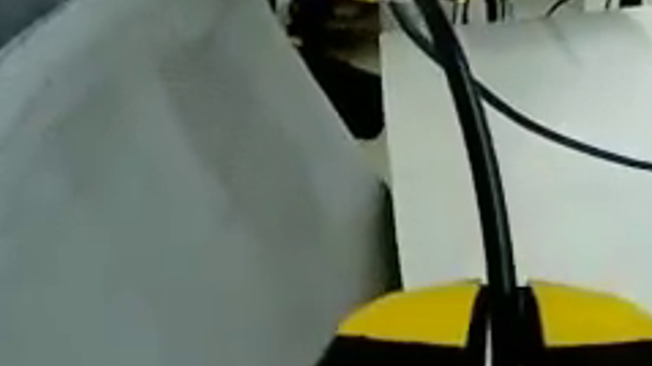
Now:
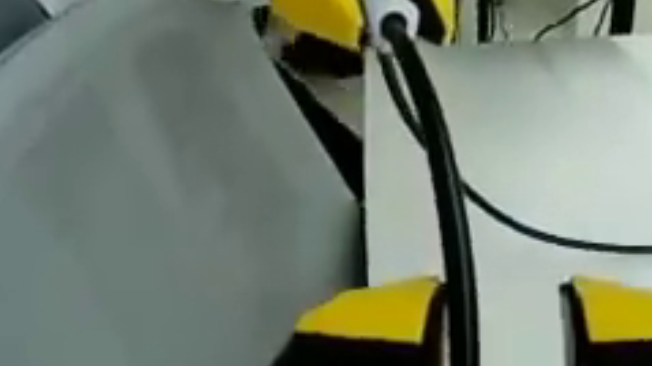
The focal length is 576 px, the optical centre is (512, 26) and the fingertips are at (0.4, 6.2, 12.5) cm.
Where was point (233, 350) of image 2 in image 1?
[265, 340]
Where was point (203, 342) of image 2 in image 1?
[234, 328]
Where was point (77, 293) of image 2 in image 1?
[103, 273]
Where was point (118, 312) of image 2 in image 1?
[146, 295]
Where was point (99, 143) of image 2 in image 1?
[121, 120]
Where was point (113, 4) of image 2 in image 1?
out of view
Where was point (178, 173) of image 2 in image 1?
[201, 153]
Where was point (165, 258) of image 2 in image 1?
[192, 238]
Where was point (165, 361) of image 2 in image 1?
[195, 348]
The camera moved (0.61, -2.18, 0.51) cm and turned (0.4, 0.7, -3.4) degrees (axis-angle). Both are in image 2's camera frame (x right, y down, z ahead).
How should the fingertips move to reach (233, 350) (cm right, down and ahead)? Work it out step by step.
Same point in image 1: (265, 340)
Lens distortion: too large to triangulate
Depth ≈ 23.9 cm
Right of the camera ≈ -14.6 cm
Down from the camera ≈ 16.9 cm
Offset = (right, down, depth) - fingertips = (-14.6, 16.9, 23.9) - (0.4, 6.2, 12.5) = (-15.0, 10.7, 11.4) cm
Between the fingers? no
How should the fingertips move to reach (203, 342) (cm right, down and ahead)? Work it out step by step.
Same point in image 1: (234, 328)
Lens distortion: too large to triangulate
Depth ≈ 22.3 cm
Right of the camera ≈ -15.3 cm
Down from the camera ≈ 15.7 cm
Offset = (right, down, depth) - fingertips = (-15.3, 15.7, 22.3) - (0.4, 6.2, 12.5) = (-15.7, 9.5, 9.8) cm
Between the fingers? no
